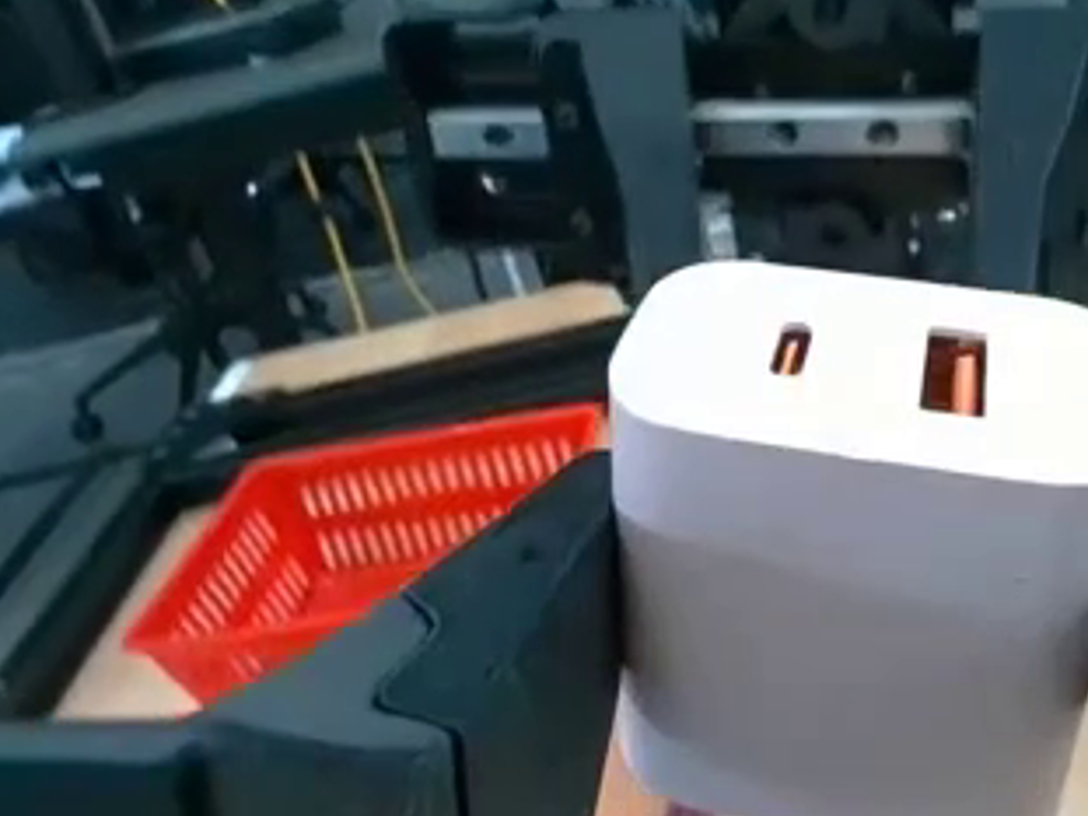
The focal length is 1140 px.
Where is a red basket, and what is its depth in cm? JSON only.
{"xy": [344, 516], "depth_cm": 47.1}
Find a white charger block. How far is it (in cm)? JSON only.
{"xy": [872, 537], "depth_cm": 8.6}
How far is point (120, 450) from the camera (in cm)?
260.4
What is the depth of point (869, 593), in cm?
8.9
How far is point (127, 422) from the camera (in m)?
2.739
